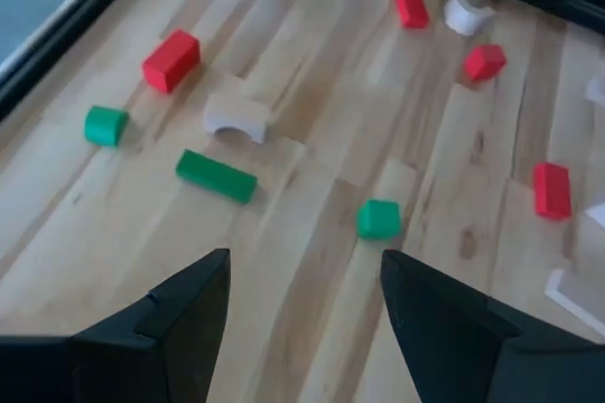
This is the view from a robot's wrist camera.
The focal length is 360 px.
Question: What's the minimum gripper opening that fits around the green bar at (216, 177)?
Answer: 3.0 centimetres.

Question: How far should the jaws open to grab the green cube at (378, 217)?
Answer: 4.0 centimetres.

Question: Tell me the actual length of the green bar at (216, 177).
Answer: 7.8 centimetres.

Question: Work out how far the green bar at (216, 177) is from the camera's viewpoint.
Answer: 34.8 centimetres.

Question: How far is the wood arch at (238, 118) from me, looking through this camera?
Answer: 35.5 centimetres.

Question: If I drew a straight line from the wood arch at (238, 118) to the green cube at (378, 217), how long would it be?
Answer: 16.5 centimetres.

